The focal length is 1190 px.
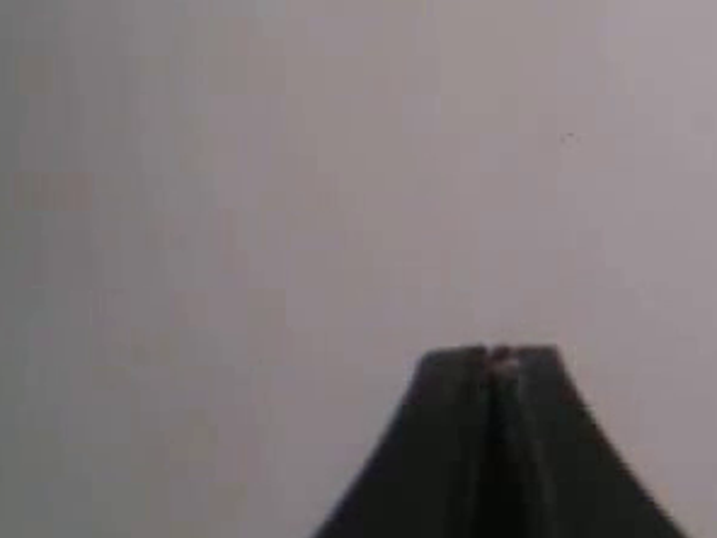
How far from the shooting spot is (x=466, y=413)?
10.1 centimetres

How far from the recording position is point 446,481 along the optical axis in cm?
9.5

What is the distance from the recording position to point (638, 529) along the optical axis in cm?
8.7

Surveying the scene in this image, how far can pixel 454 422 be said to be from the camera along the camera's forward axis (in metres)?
0.106
